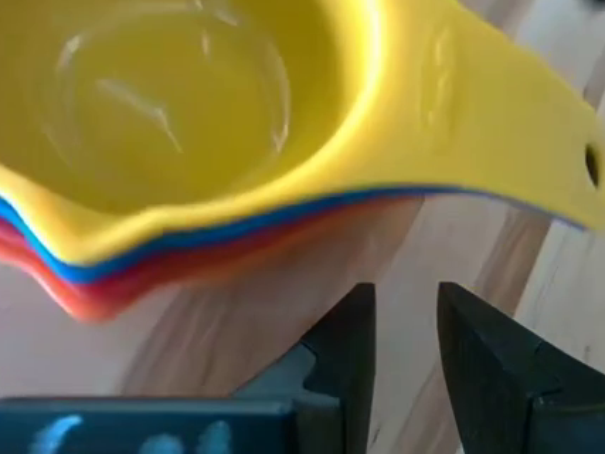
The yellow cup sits 75 millimetres from the gripper's fingertips.
